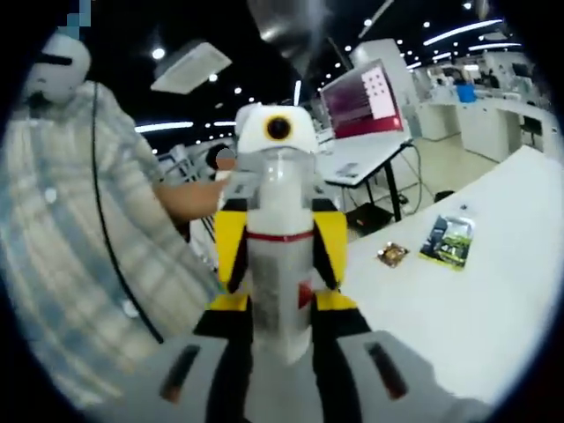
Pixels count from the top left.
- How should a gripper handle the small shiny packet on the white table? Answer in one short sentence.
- Pinch it gently by an edge so that the wrapper and its contents aren't crushed.
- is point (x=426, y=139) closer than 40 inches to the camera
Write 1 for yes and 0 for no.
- 0
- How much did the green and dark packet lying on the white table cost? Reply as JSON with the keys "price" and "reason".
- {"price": null, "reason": "The photo can't show what the packet cost."}
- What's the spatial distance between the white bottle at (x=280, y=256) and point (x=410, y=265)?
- 13.5 inches
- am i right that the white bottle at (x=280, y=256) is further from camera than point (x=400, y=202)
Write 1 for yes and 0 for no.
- 0
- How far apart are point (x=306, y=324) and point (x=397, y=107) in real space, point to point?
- 20.4 inches
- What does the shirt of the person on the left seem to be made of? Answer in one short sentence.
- It seems to be made of woven fabric.
